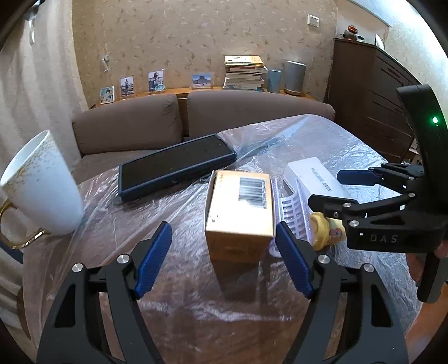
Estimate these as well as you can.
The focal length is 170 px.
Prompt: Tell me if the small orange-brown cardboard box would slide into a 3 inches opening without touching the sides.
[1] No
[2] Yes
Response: [2]

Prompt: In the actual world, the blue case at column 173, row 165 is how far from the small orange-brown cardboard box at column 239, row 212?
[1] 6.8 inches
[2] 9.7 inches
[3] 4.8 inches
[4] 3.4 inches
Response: [3]

